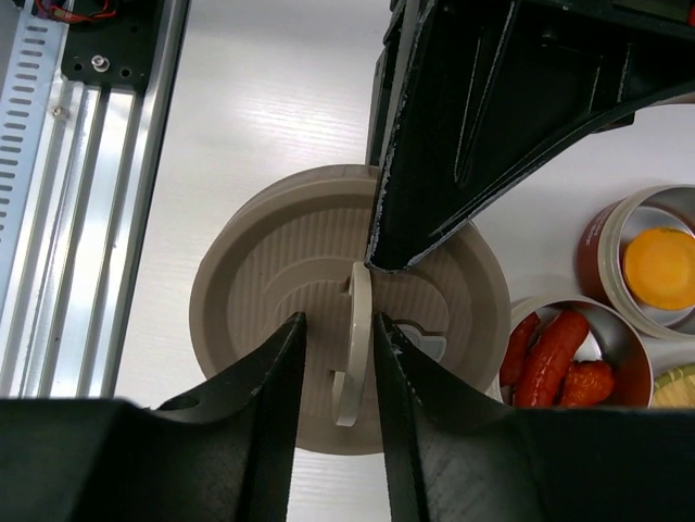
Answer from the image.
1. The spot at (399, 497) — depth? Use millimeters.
80
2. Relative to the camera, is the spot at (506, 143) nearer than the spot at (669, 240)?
Yes.
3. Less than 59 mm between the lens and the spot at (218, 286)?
No.
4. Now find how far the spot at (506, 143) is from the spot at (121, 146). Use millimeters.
337
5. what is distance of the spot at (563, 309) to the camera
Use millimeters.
332
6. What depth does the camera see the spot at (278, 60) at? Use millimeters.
367
